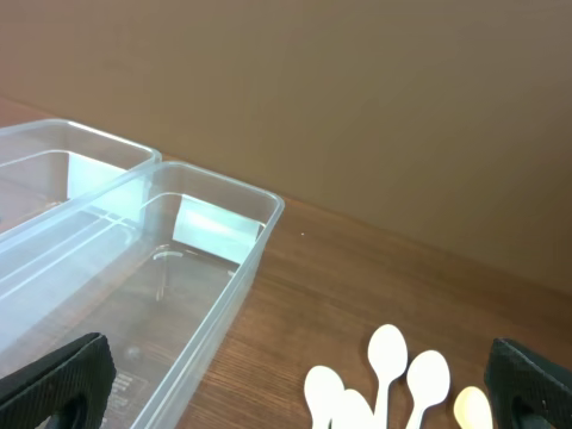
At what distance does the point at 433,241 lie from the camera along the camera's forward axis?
613mm

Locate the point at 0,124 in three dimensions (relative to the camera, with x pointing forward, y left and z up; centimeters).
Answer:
(60.0, 43.5, 13.7)

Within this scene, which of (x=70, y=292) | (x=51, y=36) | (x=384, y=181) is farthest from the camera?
(x=51, y=36)

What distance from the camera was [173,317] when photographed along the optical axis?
346 mm

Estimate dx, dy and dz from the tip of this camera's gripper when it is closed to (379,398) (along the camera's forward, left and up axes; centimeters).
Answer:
(22.7, -7.6, -12.0)

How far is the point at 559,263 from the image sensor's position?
57.6cm

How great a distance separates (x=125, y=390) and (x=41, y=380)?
0.767 ft

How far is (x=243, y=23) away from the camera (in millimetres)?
557

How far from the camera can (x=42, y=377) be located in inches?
2.83

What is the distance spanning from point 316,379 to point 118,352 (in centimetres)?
15.9

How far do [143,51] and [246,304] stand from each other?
1.489ft

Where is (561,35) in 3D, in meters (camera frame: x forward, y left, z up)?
(0.461, -0.341, 0.222)

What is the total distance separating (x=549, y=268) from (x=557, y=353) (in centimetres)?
18.0

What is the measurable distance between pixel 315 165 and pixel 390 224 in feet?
0.508

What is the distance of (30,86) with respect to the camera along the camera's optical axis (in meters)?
0.692

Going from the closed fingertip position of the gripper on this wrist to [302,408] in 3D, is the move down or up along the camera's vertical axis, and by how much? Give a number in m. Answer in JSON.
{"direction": "down", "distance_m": 0.115}

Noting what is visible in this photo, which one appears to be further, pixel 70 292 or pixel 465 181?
pixel 465 181

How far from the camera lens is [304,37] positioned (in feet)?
1.781

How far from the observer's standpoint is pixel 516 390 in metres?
0.081

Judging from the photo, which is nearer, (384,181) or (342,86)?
(342,86)

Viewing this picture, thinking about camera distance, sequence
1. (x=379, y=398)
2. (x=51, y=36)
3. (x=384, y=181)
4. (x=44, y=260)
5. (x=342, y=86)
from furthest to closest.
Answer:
(x=51, y=36) → (x=384, y=181) → (x=342, y=86) → (x=379, y=398) → (x=44, y=260)

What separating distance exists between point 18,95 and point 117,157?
44.4 cm

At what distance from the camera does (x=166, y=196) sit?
0.407 metres

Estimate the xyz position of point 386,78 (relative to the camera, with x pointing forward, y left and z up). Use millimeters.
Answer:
(536, -142, 191)

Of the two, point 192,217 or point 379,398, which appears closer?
point 379,398

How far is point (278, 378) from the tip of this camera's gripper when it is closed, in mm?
244

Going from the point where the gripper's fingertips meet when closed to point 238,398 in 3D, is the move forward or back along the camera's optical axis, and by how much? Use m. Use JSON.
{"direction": "forward", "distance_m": 0.197}
